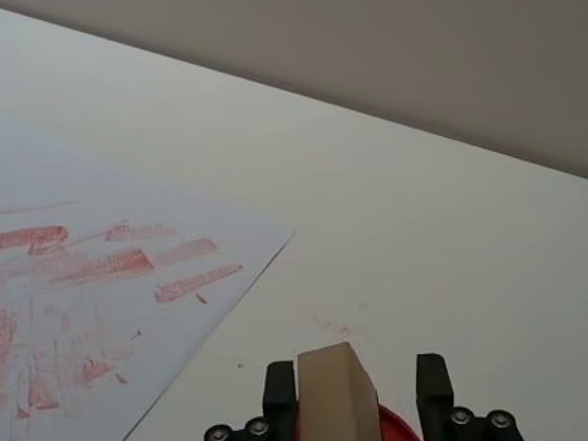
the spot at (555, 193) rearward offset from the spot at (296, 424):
8 inches
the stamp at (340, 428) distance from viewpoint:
6 inches
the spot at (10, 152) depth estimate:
14 inches
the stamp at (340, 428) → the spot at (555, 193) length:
10 inches
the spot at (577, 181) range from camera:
14 inches
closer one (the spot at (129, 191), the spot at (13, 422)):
The spot at (13, 422)
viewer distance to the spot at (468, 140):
16 inches
